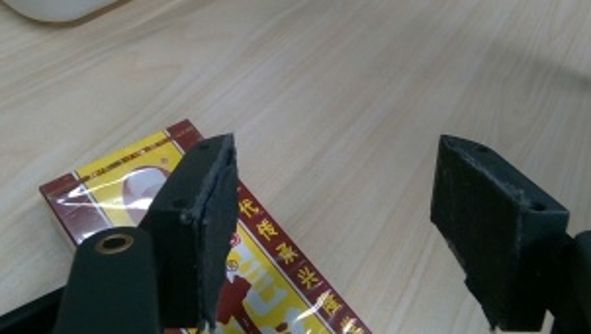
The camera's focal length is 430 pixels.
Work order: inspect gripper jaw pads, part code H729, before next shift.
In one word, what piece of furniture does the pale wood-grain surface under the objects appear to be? Table
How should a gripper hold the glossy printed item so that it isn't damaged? Grip it gently by its sides, without squeezing hard enough to crush or tear it.
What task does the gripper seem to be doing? It seems to be approaching a packet with its jaws open, probably to pick it up.
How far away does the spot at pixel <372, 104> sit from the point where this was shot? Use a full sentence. From the look of it, the spot at pixel <372, 104> is 24.3 cm from the camera.
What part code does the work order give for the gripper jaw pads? The part code given is H729.
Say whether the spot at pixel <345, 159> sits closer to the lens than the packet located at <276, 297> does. No.
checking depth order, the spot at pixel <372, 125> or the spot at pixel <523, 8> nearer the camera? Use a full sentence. Between the spot at pixel <523, 8> and the spot at pixel <372, 125>, the nearer to the camera turns out to be the spot at pixel <372, 125>.
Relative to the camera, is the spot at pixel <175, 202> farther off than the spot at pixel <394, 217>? No.
